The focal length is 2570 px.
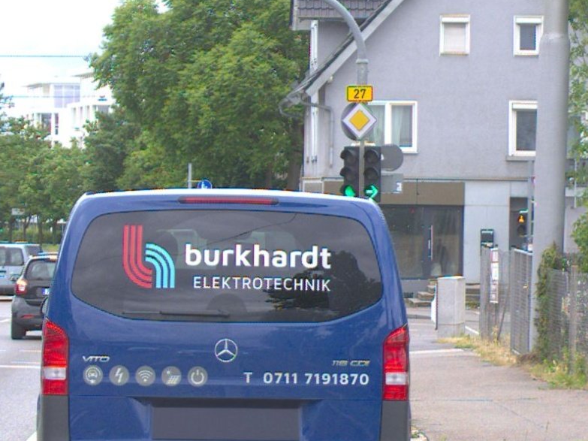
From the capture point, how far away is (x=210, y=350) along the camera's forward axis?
39.2ft

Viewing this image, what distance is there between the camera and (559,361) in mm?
32574

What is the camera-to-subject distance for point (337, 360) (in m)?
12.0

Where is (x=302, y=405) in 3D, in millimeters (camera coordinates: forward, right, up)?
(11943, 40, -852)

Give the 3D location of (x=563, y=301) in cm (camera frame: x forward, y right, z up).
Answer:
(3257, 340, -101)

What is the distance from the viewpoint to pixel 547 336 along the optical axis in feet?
118

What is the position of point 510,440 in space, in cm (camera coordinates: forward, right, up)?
(2087, 175, -177)

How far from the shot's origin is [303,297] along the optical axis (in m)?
12.0

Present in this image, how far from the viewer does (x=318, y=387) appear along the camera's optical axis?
471 inches

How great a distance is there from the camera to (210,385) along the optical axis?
469 inches

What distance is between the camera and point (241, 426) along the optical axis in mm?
12092

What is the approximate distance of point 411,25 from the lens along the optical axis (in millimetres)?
74899
